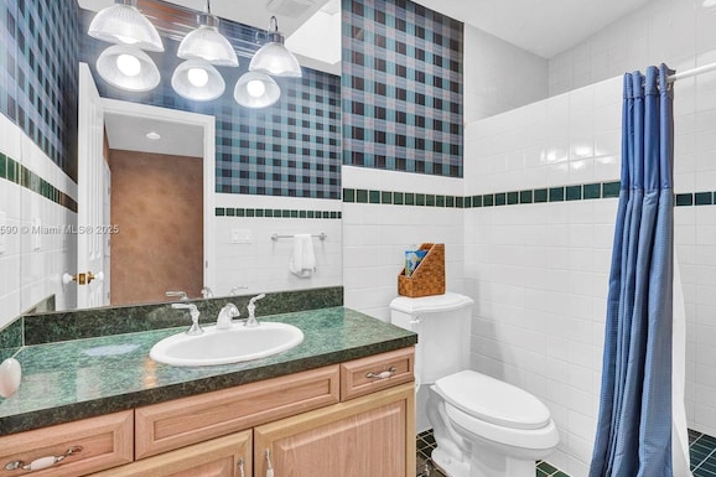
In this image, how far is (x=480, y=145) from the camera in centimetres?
232

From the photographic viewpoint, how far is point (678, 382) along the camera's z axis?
151cm

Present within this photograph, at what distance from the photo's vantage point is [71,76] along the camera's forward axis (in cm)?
133

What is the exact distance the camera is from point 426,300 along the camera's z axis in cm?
198

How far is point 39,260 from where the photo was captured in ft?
3.90

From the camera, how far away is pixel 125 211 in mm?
1437

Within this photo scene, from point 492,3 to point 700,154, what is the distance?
4.47ft

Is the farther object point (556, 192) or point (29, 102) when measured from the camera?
point (556, 192)

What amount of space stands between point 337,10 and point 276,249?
1.20 meters

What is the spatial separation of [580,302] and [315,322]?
49.8 inches

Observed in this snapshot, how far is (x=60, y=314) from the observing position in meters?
1.29

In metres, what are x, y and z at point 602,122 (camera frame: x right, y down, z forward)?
(1.11, -0.53, 1.77)

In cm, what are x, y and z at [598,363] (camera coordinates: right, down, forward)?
(110, 57, 179)

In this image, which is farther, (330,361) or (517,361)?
(517,361)

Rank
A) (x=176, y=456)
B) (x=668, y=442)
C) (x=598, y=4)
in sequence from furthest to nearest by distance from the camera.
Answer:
(x=598, y=4) → (x=668, y=442) → (x=176, y=456)

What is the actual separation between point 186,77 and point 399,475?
1639 mm

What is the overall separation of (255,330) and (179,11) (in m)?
1.24

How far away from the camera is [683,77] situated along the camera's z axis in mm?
1463

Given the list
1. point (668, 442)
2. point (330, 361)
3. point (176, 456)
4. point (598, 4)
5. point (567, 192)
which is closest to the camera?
point (176, 456)

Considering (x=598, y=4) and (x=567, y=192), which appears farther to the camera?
(x=598, y=4)

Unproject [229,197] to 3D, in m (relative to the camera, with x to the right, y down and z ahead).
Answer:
(-0.54, -0.17, 1.63)

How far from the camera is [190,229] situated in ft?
5.06

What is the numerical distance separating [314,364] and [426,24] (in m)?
1.99
